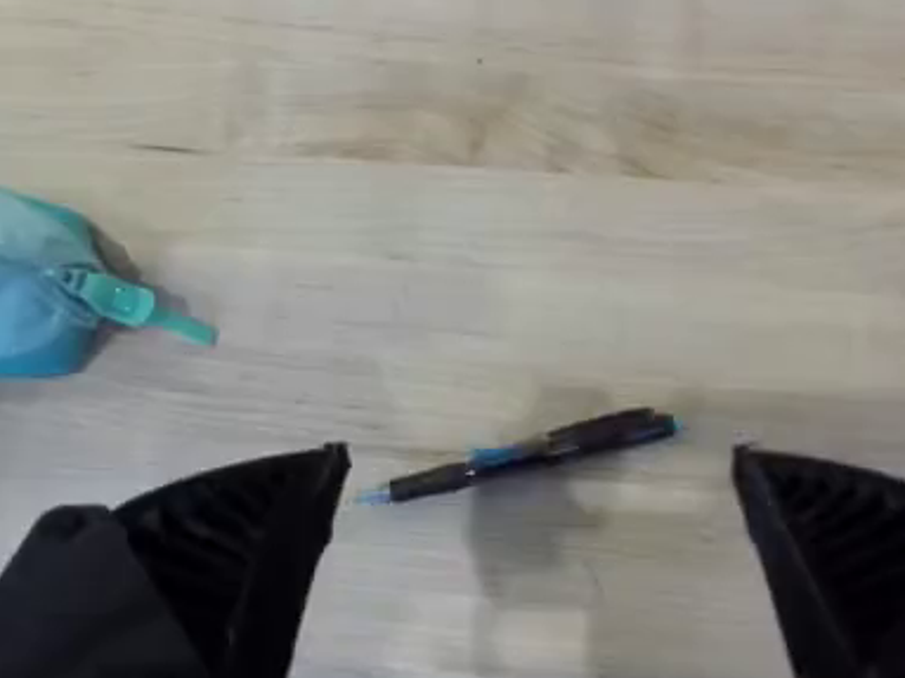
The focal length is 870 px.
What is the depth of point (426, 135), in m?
0.401
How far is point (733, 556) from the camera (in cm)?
37.4
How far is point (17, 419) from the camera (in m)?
0.410
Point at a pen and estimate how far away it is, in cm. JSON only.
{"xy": [624, 428], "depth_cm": 37.2}
